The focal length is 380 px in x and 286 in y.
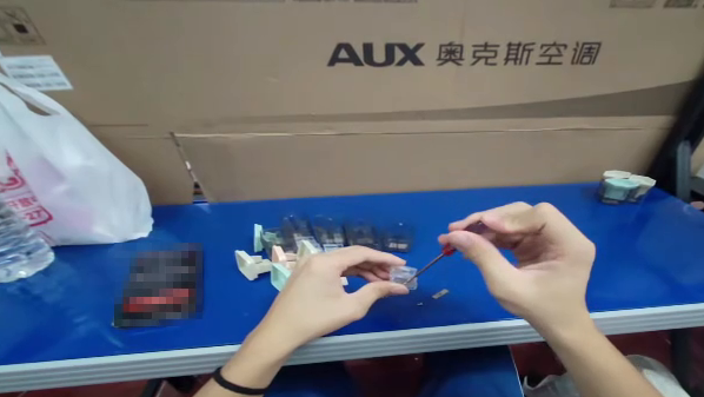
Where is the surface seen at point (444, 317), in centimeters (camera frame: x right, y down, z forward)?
(10.5, 17.8, 39.5)

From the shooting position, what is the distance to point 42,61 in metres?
0.59

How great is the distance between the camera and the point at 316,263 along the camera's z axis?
1.001 ft

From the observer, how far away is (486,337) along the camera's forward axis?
0.34m

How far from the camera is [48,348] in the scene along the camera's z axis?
54.6 centimetres

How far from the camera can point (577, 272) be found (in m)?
0.23

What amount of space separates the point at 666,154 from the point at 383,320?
0.67m

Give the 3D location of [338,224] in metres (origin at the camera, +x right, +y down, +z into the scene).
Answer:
(-0.016, 0.049, 0.520)

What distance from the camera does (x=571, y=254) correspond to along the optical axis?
0.727ft

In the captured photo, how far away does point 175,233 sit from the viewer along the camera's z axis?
1.996ft

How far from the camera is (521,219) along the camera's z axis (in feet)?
0.76

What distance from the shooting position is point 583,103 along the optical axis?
24.98 inches

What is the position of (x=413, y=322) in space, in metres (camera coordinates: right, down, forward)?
(0.067, 0.180, 0.385)
